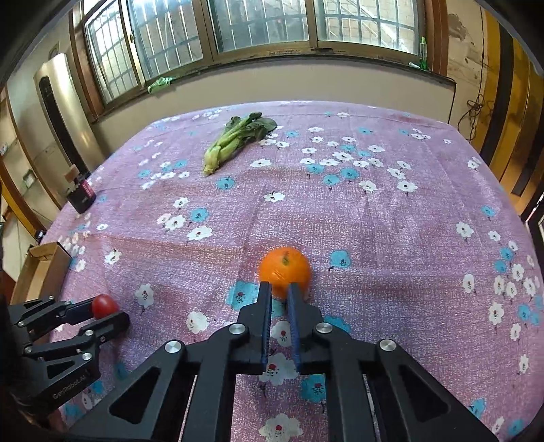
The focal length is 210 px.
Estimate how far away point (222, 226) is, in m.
0.188
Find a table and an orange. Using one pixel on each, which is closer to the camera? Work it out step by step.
Table: at (374, 221), depth ≈ 17.1 cm
Orange: at (285, 272), depth ≈ 12.0 cm
Compare the depths: 12.0 < 17.1
Closer to the camera: orange
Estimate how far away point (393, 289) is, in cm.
13.0
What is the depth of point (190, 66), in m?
0.907
